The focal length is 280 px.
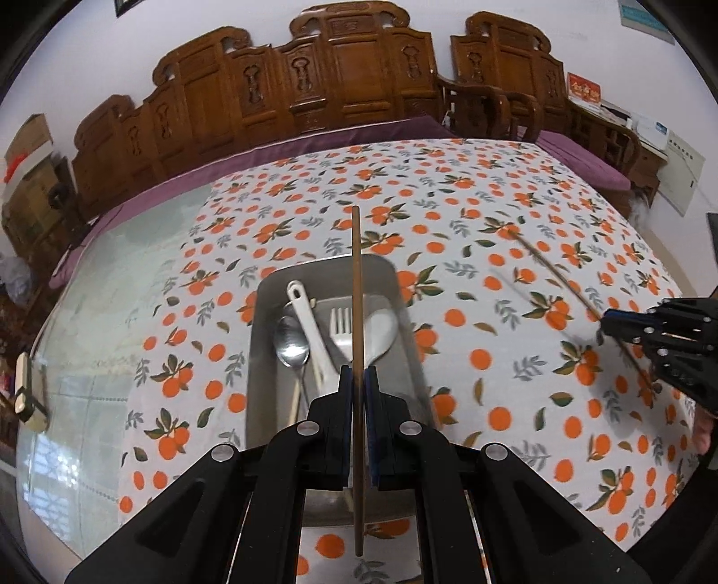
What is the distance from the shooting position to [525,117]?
65.7cm

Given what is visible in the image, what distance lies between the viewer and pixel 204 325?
28.5 centimetres

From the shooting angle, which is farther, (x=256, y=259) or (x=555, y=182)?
(x=555, y=182)

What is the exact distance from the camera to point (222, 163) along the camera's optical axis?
0.953 meters

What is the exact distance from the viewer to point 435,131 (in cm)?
89.5

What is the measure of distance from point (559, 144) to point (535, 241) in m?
1.014

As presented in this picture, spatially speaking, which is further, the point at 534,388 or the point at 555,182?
the point at 555,182

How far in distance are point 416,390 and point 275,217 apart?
1.084 ft

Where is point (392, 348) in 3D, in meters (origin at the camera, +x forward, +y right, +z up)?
(0.243, 0.030, -0.038)

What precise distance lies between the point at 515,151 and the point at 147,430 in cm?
85.2

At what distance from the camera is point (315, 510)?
16.3 centimetres

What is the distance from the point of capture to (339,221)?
373 millimetres

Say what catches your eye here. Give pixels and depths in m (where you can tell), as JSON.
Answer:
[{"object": "tablecloth", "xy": [470, 216], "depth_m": 0.355}, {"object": "white fork", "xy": [343, 326], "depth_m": 0.243}, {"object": "grey metal tray", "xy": [391, 280], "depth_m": 0.243}, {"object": "white ladle", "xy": [310, 324], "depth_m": 0.242}, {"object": "metal spoon", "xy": [291, 344], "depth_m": 0.231}, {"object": "glass-topped table", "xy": [148, 234]}]

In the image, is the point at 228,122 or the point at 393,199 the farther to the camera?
the point at 228,122

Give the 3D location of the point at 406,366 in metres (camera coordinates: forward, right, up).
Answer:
(0.231, 0.041, -0.052)

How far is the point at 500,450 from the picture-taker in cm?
6.1

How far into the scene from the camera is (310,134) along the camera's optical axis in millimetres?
1001

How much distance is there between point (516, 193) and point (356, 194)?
0.274 meters
